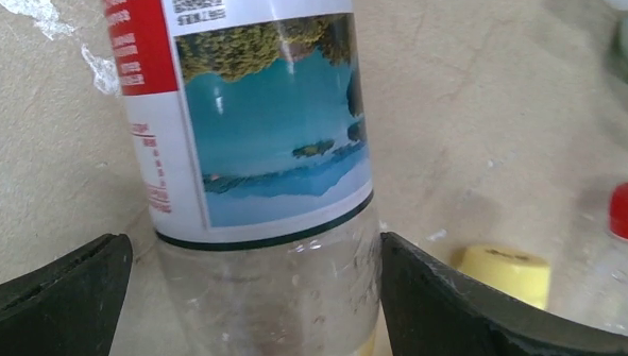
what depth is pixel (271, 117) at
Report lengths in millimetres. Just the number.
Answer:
97
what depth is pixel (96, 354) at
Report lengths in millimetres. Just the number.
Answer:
116
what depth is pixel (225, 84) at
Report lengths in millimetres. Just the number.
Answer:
93
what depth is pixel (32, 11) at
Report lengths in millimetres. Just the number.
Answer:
131
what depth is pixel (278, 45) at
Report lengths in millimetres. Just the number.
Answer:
93
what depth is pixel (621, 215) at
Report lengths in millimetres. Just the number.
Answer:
184
